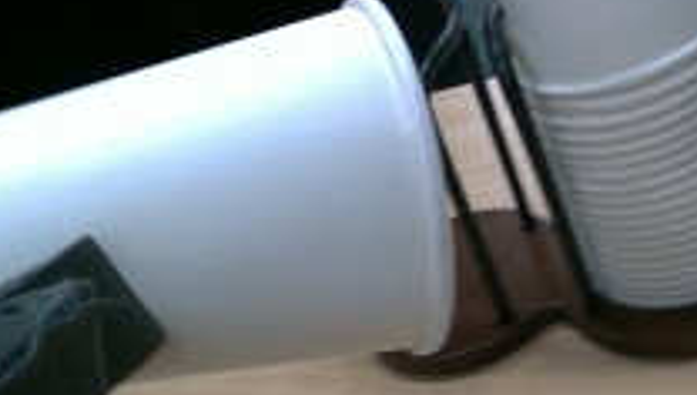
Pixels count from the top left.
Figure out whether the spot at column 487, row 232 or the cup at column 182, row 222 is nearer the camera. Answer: cup at column 182, row 222
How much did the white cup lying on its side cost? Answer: Can't tell from the photo.
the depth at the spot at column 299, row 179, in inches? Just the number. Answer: 5.1
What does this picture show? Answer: It shows a white cup on its side near a gripper, next to a stack of pale cups in a dark holder on a light wood-like surface.
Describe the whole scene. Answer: A white cup is tipped on its side in the foreground, with a dark gripper finger at the lower left. On the right, a stack of pale cups stands in a holder with a dark brown base and black wire uprights. The holder sits on a light wood-like surface, and the background at the top left is black.
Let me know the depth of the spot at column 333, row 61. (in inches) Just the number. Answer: 5.3
